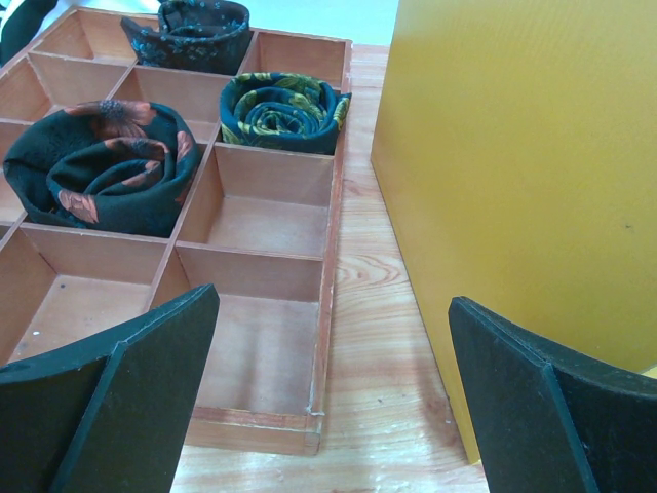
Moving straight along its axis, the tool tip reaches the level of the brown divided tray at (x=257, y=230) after 10.9 cm.
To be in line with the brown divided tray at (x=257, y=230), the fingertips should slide 5.6 cm left.
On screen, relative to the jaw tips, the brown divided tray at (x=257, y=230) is higher.
